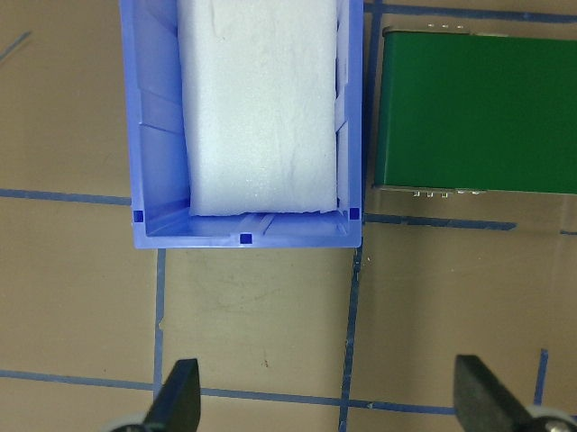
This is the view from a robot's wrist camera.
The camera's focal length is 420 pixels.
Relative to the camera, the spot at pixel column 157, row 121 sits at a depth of 0.395 meters.
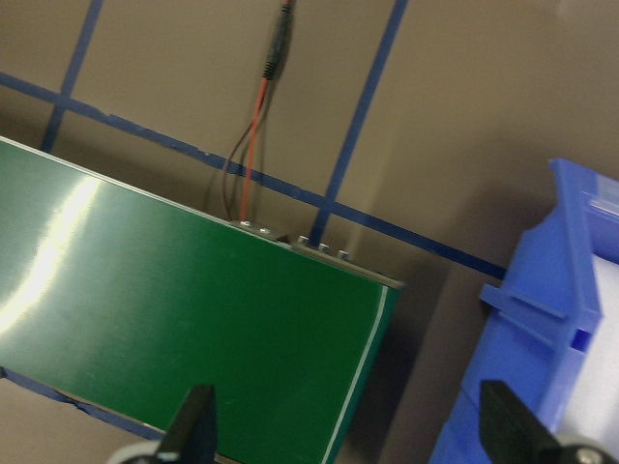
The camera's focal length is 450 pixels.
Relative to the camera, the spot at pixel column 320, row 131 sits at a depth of 0.360 meters.
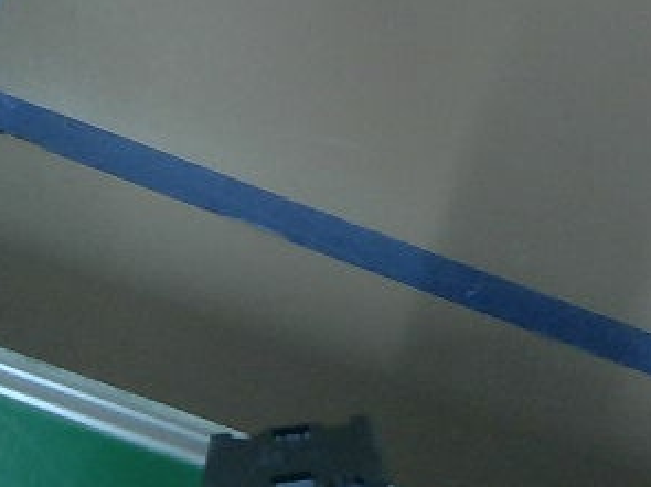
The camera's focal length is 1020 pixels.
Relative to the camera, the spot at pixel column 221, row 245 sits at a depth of 0.256 meters.
